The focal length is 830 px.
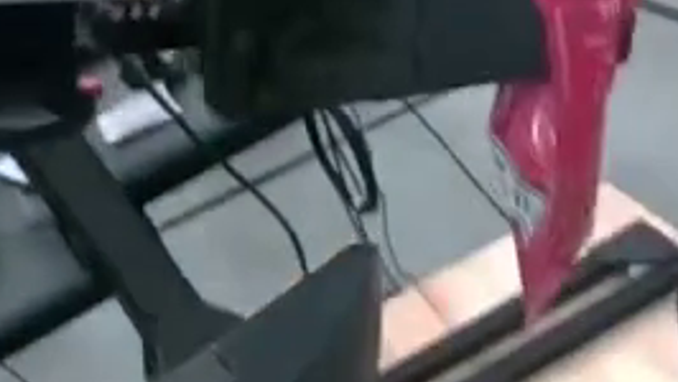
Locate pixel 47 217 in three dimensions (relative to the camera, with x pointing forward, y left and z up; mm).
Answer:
(1088, 356, -31)

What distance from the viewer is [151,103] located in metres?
1.060

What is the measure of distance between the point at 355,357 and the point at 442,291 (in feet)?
2.330

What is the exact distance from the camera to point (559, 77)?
0.144 meters

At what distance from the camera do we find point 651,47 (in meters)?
2.812

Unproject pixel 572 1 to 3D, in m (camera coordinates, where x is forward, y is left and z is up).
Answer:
(0.139, -0.041, 0.033)

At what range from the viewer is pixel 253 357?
0.252ft

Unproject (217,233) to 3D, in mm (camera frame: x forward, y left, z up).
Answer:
(2438, 332, -116)

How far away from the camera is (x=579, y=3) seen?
13.9 centimetres

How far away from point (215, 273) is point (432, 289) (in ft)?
4.995

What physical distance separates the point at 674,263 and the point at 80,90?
1.981 feet

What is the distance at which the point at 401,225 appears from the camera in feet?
8.167

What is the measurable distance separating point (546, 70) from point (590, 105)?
0.010 metres

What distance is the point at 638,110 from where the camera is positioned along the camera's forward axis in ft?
8.254

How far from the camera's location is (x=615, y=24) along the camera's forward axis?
14.1 cm

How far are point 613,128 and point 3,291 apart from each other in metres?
1.955

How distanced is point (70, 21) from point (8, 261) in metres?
0.954

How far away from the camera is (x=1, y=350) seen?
958 millimetres
